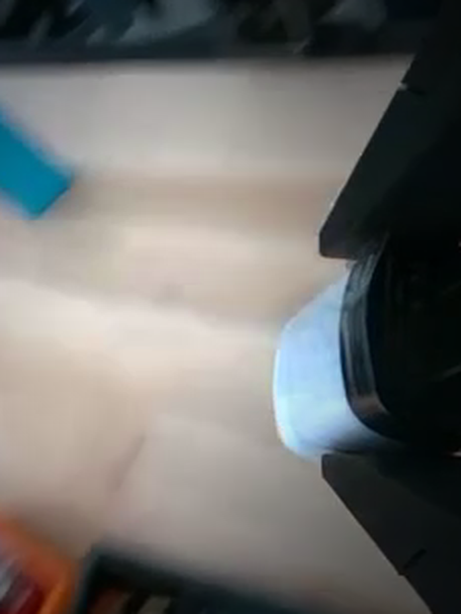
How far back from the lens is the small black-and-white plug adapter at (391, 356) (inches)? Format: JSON {"answer_in": 3.4}
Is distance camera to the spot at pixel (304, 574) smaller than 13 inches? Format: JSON {"answer": true}
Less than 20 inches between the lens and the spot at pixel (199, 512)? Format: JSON {"answer": true}
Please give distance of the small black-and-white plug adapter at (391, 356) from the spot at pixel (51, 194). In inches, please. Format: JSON {"answer_in": 12.7}
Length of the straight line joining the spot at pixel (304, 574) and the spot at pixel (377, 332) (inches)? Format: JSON {"answer_in": 7.2}
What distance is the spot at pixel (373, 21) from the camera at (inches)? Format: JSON {"answer_in": 13.0}
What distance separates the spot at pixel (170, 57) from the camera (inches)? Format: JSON {"answer_in": 15.3}
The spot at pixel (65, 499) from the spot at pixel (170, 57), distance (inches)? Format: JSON {"answer_in": 9.8}
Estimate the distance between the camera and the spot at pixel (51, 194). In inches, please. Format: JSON {"answer_in": 14.8}
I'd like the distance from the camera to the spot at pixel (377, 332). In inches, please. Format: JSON {"answer_in": 3.4}
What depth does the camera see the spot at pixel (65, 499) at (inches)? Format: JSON {"answer_in": 11.7}
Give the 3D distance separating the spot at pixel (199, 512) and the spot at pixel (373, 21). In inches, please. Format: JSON {"answer_in": 9.5}
